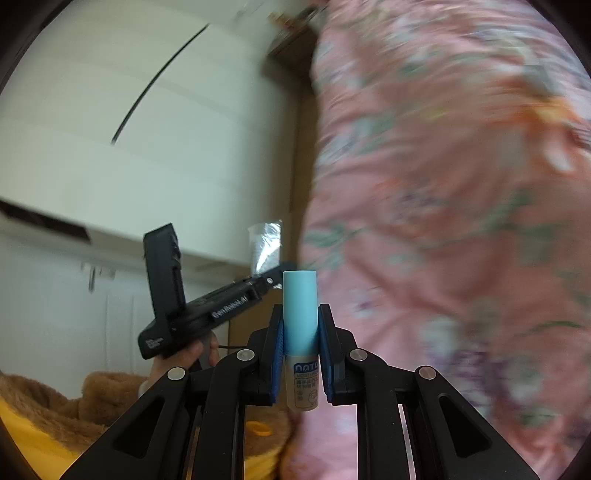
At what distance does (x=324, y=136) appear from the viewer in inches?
17.73

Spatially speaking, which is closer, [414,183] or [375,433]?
[375,433]

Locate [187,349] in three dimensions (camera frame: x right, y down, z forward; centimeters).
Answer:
(-9.6, 8.2, 16.7)

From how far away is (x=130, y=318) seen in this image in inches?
39.37

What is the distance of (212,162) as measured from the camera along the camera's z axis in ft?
3.057

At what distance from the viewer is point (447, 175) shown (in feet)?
0.739

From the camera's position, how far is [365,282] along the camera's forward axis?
30.1cm

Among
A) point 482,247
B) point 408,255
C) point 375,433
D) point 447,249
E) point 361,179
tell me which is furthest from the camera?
point 361,179

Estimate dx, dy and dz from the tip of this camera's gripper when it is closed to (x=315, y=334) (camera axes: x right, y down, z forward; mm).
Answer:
(6, 1, -27)

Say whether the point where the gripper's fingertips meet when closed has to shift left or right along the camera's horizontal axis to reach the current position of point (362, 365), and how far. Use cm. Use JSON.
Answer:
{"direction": "right", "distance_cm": 2.1}

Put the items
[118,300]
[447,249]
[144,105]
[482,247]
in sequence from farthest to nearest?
[118,300] > [144,105] > [447,249] > [482,247]

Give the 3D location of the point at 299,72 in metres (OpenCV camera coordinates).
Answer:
(0.002, -1.200, 1.154)

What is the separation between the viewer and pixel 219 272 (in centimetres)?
129.0

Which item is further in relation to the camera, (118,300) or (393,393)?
(118,300)

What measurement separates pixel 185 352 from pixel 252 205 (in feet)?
3.191

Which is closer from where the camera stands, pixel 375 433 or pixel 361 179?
pixel 375 433

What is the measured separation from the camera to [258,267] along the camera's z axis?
249 millimetres

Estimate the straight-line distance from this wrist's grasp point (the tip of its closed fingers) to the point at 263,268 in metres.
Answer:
0.128

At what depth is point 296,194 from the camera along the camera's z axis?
1.263 m

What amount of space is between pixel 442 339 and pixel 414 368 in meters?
0.047

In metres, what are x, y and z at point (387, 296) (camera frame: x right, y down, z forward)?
(0.114, 0.055, 0.275)

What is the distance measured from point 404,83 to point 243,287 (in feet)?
1.380

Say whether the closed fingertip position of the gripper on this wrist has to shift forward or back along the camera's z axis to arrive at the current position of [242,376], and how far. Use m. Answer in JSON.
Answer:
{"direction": "back", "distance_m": 0.061}

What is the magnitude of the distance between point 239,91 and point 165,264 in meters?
1.359

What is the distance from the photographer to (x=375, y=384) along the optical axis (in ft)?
0.195

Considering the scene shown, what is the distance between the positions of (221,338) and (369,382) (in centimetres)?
155.7

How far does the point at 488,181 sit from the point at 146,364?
156.1 cm
